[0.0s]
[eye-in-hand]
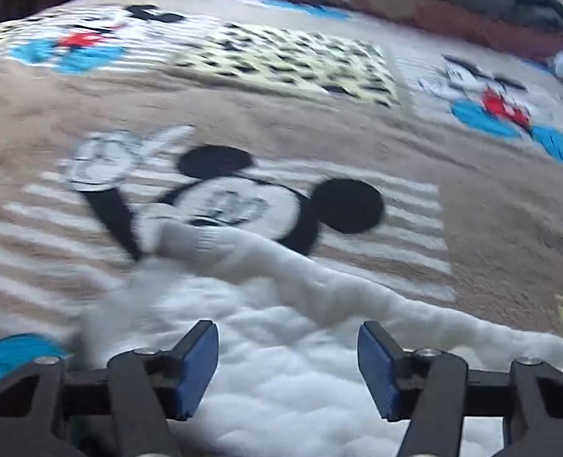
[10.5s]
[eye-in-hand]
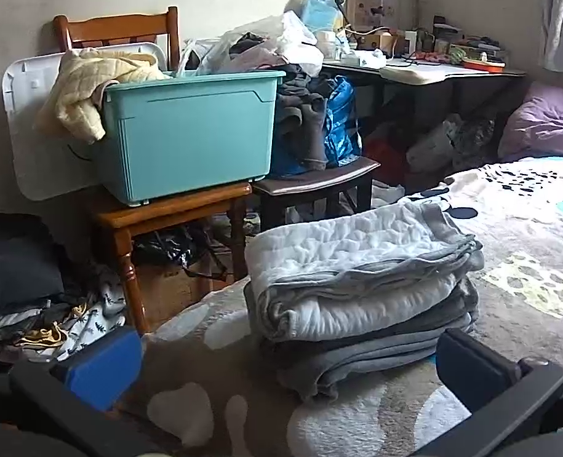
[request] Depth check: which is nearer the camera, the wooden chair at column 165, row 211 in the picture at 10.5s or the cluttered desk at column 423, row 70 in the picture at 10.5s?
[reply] The wooden chair
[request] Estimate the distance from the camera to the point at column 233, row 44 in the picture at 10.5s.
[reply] 134.5 centimeters
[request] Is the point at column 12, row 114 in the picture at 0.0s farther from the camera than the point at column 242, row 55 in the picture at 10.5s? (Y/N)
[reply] N
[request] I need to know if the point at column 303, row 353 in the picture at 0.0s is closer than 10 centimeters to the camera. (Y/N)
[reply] N
